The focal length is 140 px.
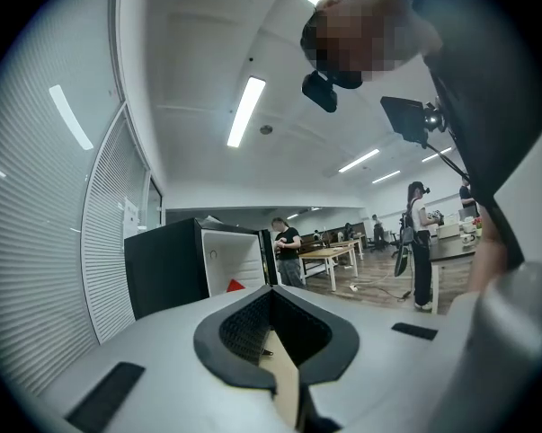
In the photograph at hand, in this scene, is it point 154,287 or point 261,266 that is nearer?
point 154,287

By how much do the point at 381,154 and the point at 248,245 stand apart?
5342 mm

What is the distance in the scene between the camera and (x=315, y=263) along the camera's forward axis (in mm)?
4135

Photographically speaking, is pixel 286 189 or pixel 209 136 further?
pixel 286 189

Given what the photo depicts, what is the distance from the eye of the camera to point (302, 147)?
350.6cm

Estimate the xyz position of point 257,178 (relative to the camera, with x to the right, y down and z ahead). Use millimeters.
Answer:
(-354, -1010, 3512)

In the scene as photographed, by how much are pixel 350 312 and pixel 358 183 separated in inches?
270.21

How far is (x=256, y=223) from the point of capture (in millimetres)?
4461

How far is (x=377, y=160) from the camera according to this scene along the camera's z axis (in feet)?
12.839

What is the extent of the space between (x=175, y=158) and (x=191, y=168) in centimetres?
43.9

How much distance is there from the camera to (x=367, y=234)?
5.296m

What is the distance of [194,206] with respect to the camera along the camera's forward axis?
104.26 inches

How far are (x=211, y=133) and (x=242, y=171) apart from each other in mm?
1178

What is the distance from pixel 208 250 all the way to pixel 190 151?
10.190ft

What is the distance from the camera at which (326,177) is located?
4.767m

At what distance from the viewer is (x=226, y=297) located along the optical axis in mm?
82

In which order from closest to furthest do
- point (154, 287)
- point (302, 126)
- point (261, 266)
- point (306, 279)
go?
point (154, 287)
point (261, 266)
point (302, 126)
point (306, 279)

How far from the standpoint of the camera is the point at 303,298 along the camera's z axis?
8.1 cm

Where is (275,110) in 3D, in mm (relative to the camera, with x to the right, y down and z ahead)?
(94, -2194, 2398)

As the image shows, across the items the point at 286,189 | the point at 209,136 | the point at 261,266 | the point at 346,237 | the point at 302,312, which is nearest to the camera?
the point at 302,312

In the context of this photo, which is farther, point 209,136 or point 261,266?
point 209,136

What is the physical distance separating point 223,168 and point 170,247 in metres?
3.275

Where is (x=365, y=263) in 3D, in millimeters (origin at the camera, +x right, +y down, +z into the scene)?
(2908, 1443, 3580)
